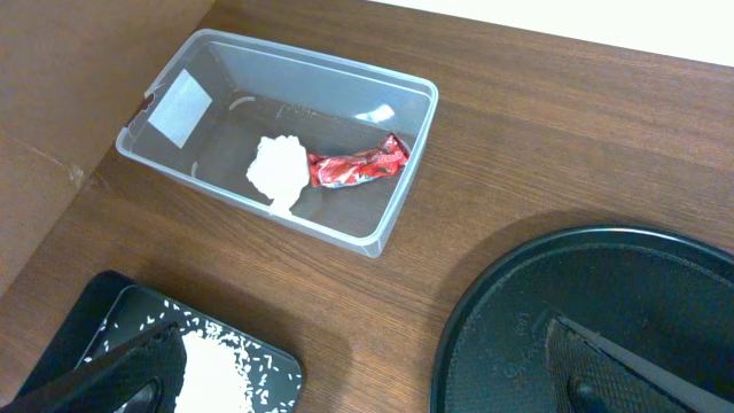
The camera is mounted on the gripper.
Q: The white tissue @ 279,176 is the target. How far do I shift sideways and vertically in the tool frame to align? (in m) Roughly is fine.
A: 0.11 m left, 0.09 m down.
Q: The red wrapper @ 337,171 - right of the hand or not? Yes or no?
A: No.
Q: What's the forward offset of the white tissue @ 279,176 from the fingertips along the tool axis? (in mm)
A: 344 mm.
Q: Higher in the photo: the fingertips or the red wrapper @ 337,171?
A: The red wrapper @ 337,171.
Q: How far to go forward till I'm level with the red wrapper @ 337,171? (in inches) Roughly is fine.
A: 13 in.
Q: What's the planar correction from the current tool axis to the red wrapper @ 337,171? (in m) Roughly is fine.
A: 0.04 m left, 0.08 m down.
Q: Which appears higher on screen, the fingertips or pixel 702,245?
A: Pixel 702,245.
